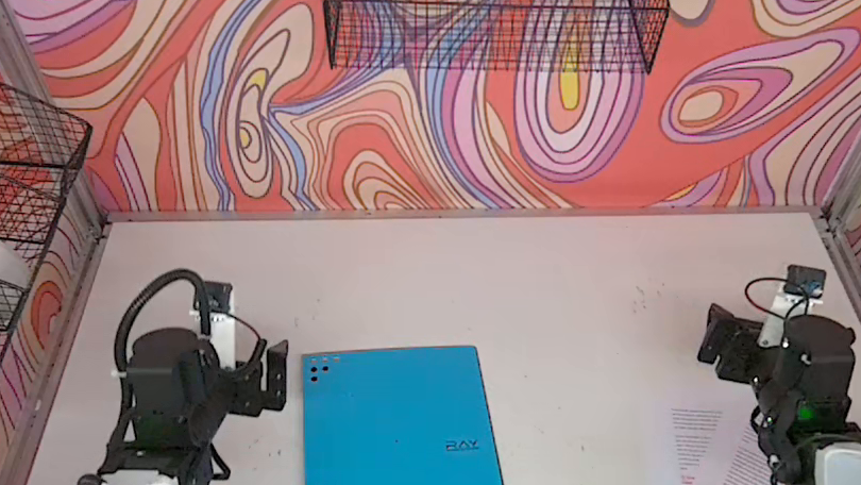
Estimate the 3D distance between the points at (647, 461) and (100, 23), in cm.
89.6
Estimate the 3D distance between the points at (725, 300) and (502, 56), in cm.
47.7
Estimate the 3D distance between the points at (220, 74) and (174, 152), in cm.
16.5
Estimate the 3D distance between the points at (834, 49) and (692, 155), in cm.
23.6
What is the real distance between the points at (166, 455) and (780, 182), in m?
1.032
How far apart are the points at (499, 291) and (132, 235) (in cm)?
60.4
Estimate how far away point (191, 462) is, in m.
0.665
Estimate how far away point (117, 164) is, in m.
1.198
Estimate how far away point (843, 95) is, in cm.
112.6
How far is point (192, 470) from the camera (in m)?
0.658
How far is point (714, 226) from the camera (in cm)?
127.1
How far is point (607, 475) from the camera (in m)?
0.941
